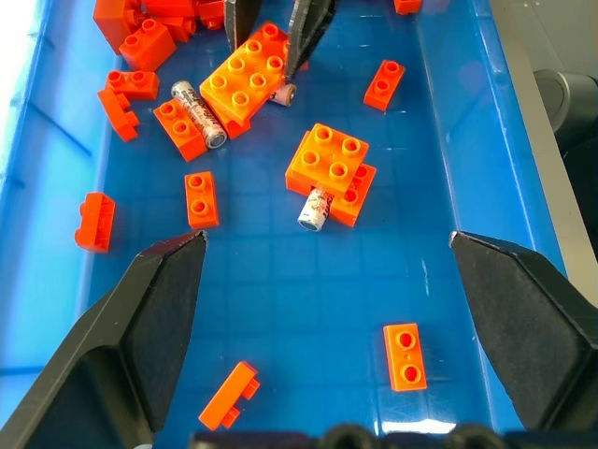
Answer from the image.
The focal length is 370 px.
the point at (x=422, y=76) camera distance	23.4cm
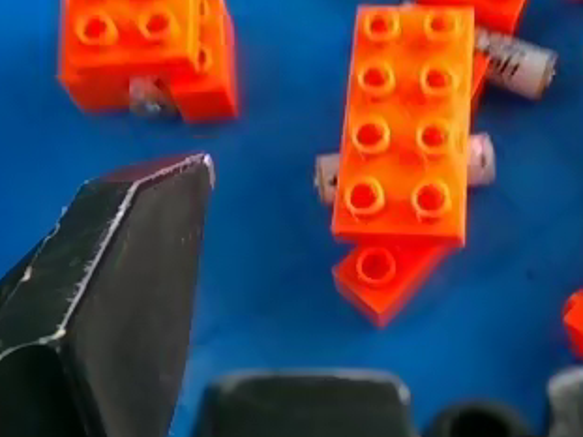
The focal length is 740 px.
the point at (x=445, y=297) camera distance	18.4cm
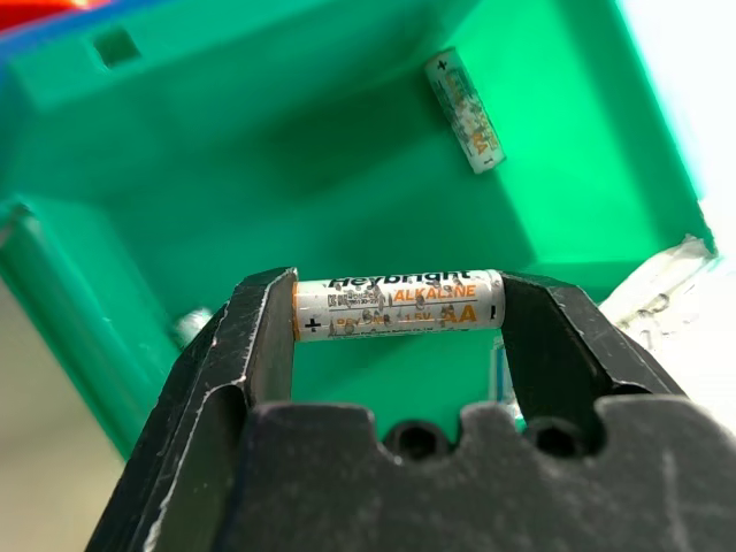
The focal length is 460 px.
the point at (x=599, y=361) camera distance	6.4cm
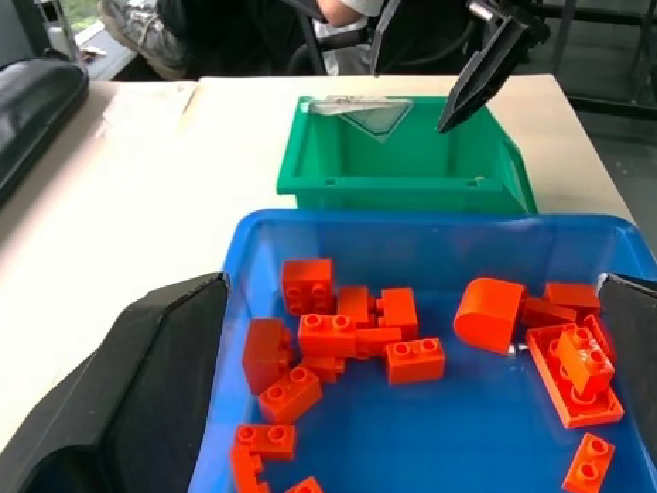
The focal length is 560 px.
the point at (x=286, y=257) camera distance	33.8cm
